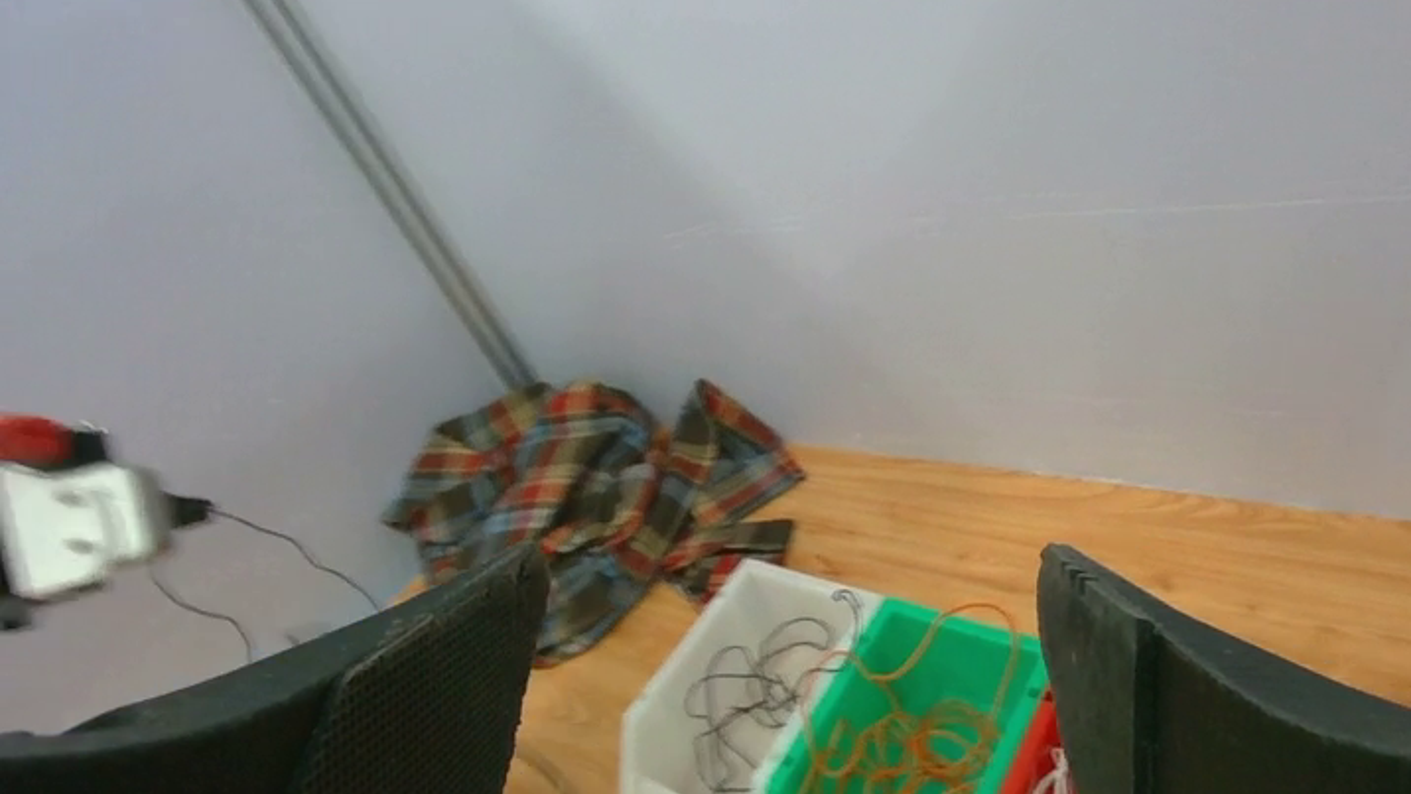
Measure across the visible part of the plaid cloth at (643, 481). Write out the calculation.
Physical size ≈ 36.5 cm
Opposite edges: (427, 572), (768, 429)
Size in the image = √((768 - 427)² + (572 - 429)²) = 370 px
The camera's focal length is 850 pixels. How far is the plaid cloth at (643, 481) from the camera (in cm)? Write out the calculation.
Distance from the camera = focal length × physical size / size in the image = 850 × 36.5 / 370 = 83.9 cm
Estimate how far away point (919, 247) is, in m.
0.601
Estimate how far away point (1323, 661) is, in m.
0.505
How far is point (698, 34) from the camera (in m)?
0.569
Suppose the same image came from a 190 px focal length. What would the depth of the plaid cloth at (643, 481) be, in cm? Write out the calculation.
Distance from the camera = focal length × physical size / size in the image = 190 × 36.5 / 370 = 18.7 cm
